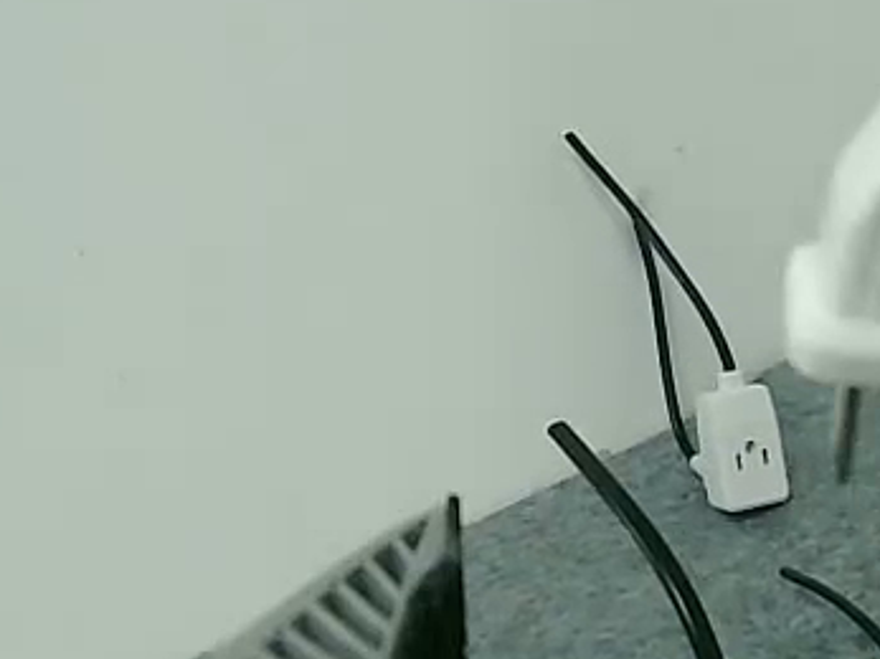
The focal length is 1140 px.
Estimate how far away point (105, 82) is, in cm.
43.3
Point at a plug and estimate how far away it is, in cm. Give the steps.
Location: (739, 460)
Opposite edges: (723, 374), (747, 509)
Apparent span = sqrt((747 - 723)^2 + (509 - 374)^2) = 137 px
Real span ≈ 5.7 cm
Depth = focal length * real span / apparent span = 1140 * 5.7 / 137 = 47.4 cm
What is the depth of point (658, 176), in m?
0.545
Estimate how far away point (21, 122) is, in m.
0.425
